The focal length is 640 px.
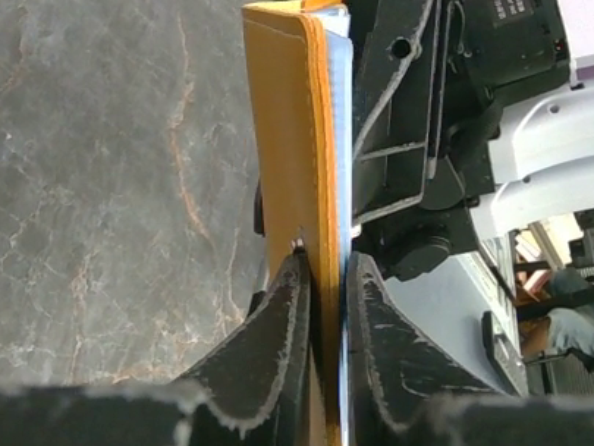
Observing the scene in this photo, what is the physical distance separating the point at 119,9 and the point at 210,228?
16.0 cm

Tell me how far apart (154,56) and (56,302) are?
20.0 centimetres

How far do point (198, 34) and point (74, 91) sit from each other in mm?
158

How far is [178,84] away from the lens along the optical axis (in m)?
0.46

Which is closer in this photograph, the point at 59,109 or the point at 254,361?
the point at 254,361

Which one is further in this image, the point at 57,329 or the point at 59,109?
the point at 59,109

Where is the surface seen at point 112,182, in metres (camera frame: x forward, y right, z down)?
(0.375, -0.107, -0.024)

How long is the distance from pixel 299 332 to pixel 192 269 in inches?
12.61

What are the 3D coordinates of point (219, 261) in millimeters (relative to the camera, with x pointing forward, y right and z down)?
(436, -52, 26)

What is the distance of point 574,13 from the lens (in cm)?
66.4

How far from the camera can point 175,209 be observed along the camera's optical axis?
416 mm

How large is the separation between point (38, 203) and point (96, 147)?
57 mm

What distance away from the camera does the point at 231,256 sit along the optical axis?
1.472 ft

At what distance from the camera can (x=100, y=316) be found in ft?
1.11

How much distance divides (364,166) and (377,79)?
3.2cm

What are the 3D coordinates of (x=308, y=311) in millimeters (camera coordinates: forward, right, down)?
(109, 2, 15)

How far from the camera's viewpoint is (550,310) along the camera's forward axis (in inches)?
133.32

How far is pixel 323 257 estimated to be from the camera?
123mm

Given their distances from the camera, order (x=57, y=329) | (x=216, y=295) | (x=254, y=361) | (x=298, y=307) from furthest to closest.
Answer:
(x=216, y=295), (x=57, y=329), (x=298, y=307), (x=254, y=361)

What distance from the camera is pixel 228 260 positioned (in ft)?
1.46

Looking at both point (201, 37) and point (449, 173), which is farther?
point (201, 37)

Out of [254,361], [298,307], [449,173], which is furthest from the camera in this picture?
[449,173]

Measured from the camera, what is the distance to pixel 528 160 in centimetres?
38.6
